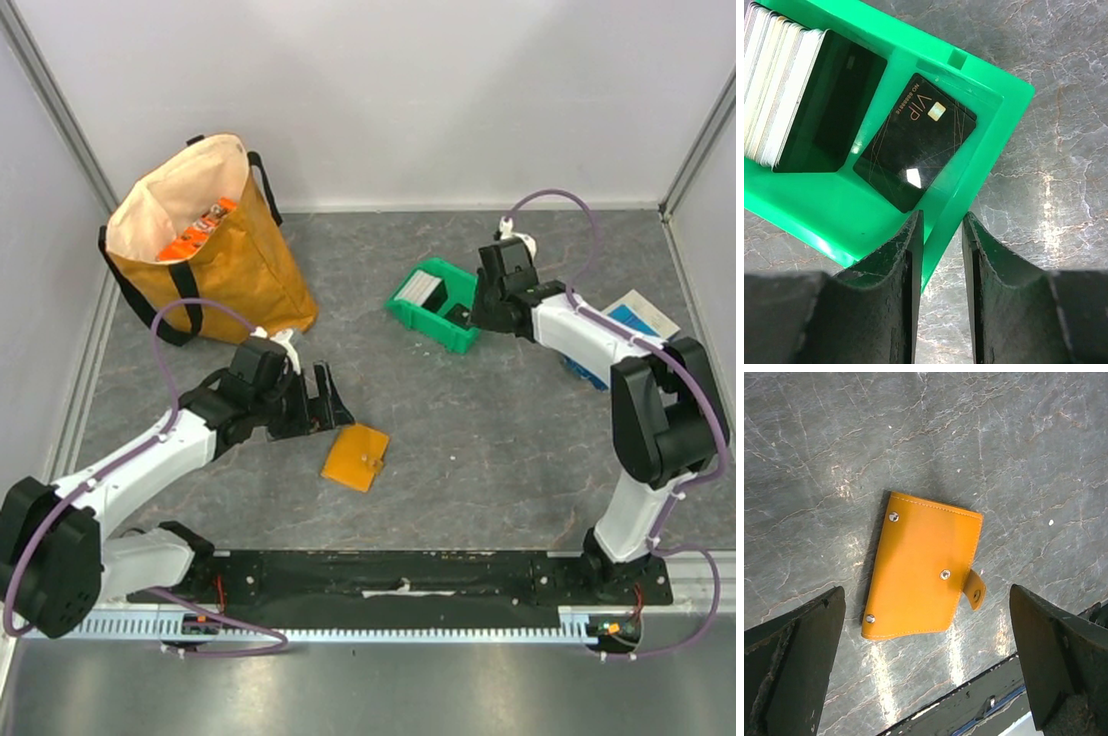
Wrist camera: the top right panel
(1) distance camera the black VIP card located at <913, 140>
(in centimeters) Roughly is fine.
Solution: 20
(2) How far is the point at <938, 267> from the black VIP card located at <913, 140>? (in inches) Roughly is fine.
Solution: 4
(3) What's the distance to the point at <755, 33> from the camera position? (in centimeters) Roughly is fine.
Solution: 17
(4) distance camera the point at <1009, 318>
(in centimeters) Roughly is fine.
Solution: 5
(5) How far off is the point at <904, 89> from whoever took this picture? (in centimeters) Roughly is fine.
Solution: 20
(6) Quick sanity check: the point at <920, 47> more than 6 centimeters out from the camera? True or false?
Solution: True
